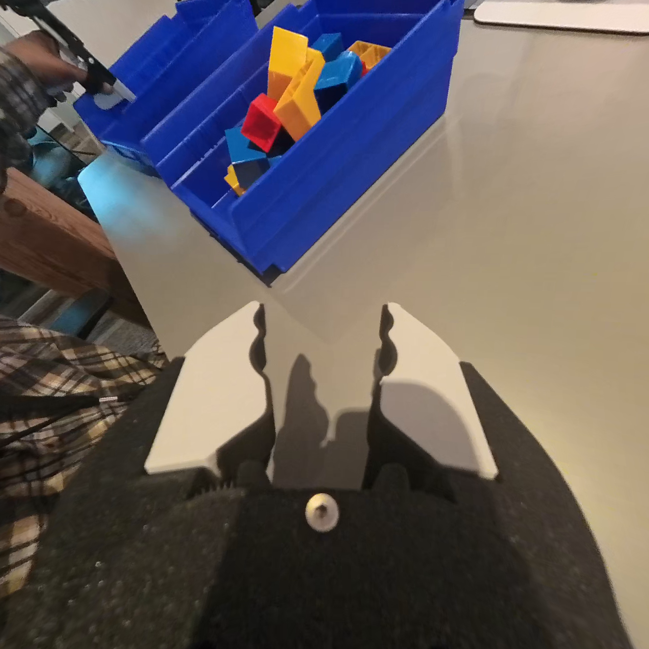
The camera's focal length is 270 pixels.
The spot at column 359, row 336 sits 0.24 m from the camera.
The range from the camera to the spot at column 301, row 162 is 0.22 m.
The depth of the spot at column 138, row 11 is 3.35 m.
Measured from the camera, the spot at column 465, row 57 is 0.34 m away.
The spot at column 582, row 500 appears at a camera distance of 0.15 m.
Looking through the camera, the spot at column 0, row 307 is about 2.14 m away.
